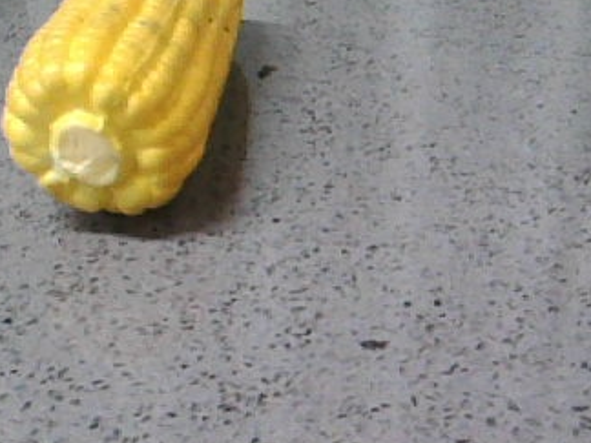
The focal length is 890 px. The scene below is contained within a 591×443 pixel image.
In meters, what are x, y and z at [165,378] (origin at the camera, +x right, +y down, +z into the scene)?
(-0.029, 0.035, 0.198)

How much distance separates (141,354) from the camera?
0.20 metres

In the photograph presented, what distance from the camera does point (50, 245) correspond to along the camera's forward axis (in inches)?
9.54

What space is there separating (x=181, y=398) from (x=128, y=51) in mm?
90

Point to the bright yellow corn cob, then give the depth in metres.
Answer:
(128,66), 0.226 metres

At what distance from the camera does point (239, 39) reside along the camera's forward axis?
0.36m

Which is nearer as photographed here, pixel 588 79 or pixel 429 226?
pixel 429 226

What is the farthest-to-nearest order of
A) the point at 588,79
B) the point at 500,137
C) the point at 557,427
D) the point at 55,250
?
the point at 588,79
the point at 500,137
the point at 55,250
the point at 557,427

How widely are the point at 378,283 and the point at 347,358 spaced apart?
2.9 centimetres

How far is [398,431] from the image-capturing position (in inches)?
7.22

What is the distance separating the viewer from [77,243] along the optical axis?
0.24 meters

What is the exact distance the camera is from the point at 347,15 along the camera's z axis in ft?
1.26

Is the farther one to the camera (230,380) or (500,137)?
(500,137)

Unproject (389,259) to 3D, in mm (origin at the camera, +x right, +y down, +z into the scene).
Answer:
(25, 10, 235)

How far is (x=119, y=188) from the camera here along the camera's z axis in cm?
23.5

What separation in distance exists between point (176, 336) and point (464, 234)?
86mm

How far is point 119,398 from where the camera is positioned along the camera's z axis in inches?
7.62

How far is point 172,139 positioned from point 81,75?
0.086ft
